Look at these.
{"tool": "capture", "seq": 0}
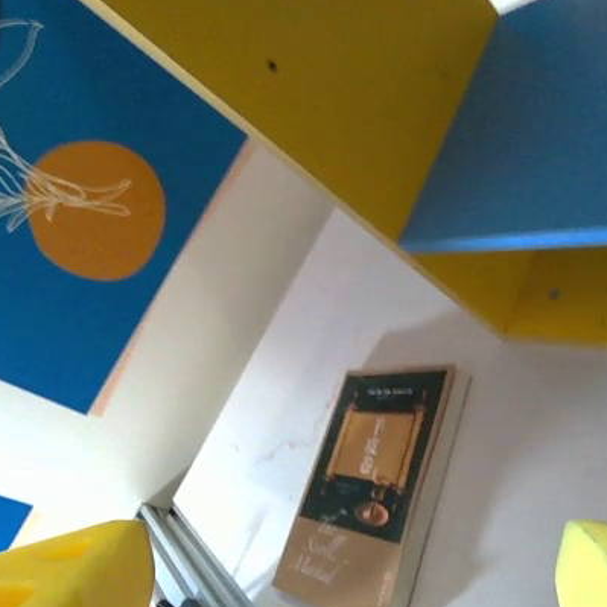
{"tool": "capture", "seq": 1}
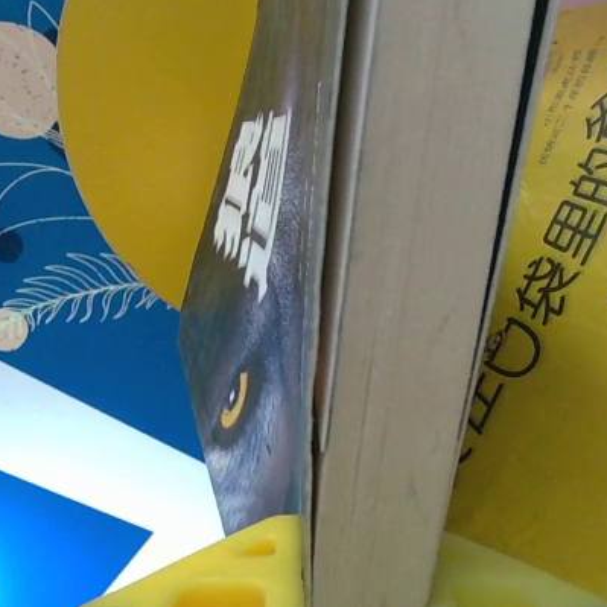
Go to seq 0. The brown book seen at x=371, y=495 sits 39.8 cm from the gripper's fingertips.
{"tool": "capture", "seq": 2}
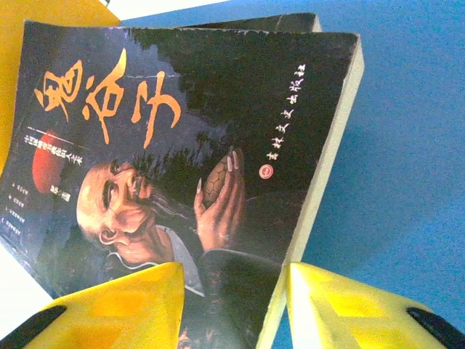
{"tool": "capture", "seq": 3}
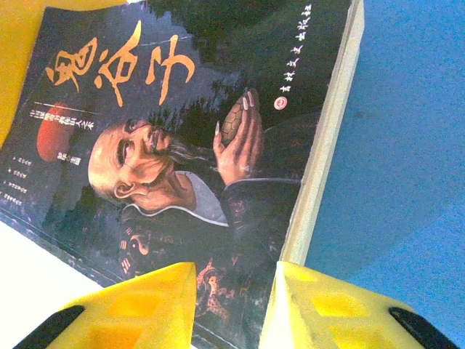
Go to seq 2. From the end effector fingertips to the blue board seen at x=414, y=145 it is 9.4 cm.
